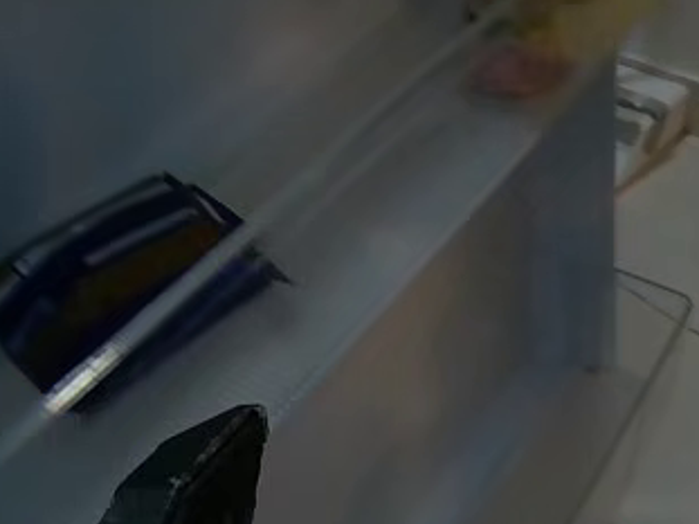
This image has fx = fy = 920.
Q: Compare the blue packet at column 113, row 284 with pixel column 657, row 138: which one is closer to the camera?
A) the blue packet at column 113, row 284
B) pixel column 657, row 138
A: A)
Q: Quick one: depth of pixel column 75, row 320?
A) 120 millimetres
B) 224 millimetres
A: B)
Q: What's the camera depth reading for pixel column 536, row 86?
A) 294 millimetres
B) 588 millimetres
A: A)
